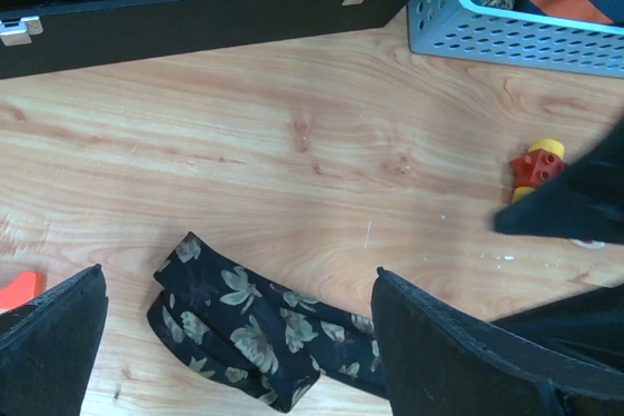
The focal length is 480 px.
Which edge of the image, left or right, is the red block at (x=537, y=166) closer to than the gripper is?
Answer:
right
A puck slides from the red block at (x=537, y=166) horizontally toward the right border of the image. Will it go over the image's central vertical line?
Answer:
no
